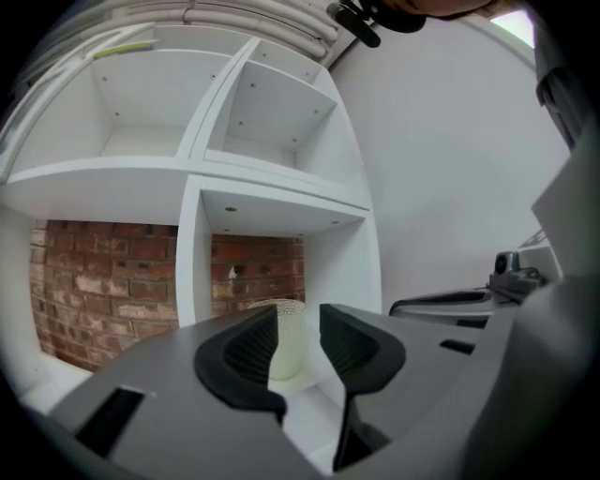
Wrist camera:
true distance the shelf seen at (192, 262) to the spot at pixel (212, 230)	18.3 centimetres
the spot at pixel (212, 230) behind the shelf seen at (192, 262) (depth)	15.7 centimetres
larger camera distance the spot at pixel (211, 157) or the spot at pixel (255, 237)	The spot at pixel (255, 237)
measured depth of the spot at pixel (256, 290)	41.4 centimetres
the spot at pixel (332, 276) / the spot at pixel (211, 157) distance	30.4 centimetres
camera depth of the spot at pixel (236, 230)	28.0 centimetres
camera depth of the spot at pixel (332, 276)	31.1 centimetres
